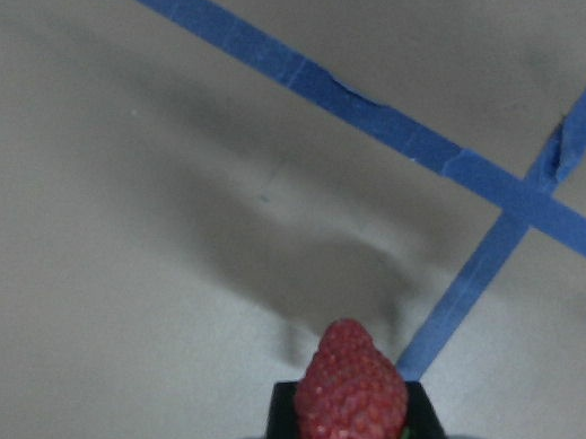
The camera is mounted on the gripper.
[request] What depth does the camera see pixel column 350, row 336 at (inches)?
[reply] 5.9
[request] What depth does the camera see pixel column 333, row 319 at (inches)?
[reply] 6.6
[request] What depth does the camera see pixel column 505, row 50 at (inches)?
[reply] 5.6
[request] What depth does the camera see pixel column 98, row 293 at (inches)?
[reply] 6.7
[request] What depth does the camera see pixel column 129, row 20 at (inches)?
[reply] 5.8
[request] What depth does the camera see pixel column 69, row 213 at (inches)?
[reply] 6.4
